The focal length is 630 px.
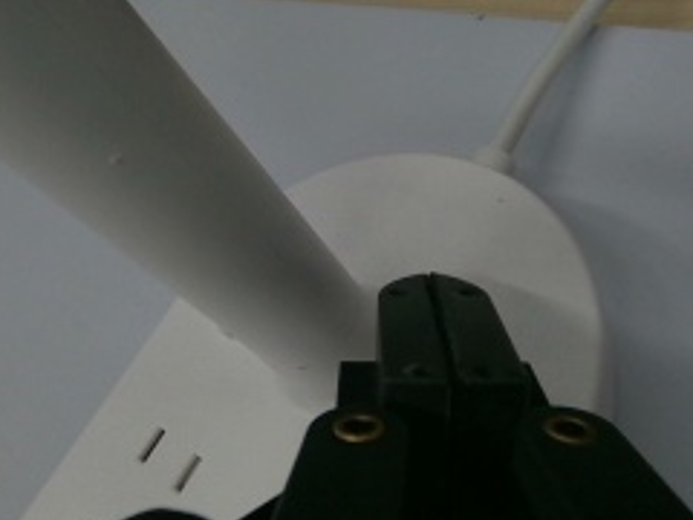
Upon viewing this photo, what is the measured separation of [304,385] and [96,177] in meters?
0.047

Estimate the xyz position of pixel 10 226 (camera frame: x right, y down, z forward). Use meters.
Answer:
(-0.140, -0.014, 0.265)

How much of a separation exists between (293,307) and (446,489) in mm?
37

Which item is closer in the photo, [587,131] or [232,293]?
[232,293]

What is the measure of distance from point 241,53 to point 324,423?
0.713 ft

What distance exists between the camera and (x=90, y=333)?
0.208m

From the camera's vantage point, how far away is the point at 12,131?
64 millimetres

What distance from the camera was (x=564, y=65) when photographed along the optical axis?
7.09 inches

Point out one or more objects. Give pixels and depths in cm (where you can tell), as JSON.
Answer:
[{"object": "white cable", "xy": [558, 53]}, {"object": "lamp post", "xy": [128, 169], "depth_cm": 7.0}]

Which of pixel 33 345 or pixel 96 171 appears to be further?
pixel 33 345

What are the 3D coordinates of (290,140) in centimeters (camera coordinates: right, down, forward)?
(-1.9, -4.1, 21.5)

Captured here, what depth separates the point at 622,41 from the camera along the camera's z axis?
6.93 inches

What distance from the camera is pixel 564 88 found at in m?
0.176

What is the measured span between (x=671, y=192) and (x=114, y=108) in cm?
12.9

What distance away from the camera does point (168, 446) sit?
13.2cm

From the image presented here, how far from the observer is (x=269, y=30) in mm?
257

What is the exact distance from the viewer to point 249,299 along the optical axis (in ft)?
0.305

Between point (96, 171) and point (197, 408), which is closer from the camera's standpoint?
point (96, 171)
